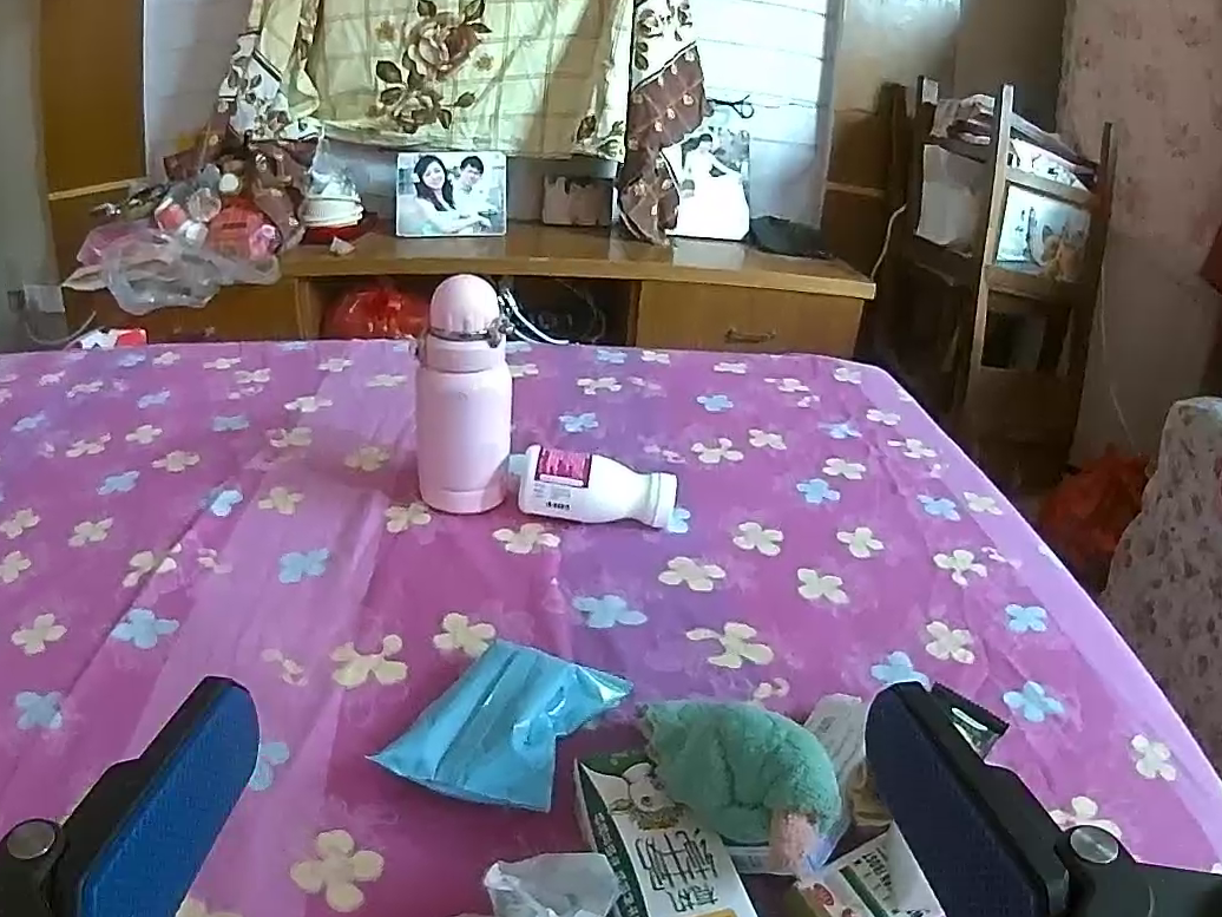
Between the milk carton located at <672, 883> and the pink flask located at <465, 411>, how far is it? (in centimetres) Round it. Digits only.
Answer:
34
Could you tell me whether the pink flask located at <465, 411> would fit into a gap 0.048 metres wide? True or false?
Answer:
false
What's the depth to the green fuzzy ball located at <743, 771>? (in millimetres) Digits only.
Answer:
255
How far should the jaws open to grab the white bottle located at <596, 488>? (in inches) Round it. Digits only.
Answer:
2
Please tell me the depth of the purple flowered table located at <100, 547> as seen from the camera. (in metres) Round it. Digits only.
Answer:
0.46
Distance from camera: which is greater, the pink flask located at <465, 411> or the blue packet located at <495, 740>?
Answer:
pink flask
